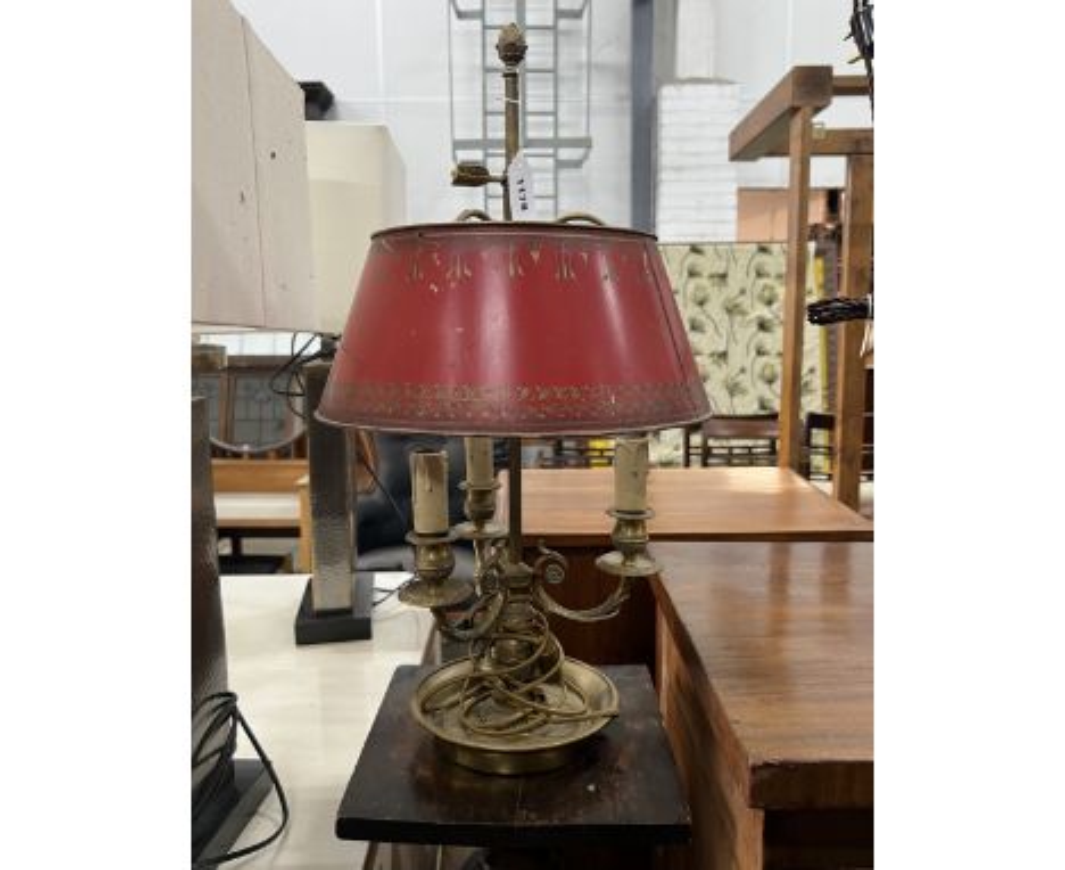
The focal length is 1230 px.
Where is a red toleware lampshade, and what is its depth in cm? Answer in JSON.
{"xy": [515, 333], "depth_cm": 107.6}
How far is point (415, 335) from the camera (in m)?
1.096
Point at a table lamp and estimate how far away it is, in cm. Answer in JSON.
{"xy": [515, 381], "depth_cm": 106.9}
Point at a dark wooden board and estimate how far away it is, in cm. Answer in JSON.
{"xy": [519, 807], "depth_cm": 117.3}
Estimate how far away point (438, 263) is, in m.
1.099
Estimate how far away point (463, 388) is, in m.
1.074
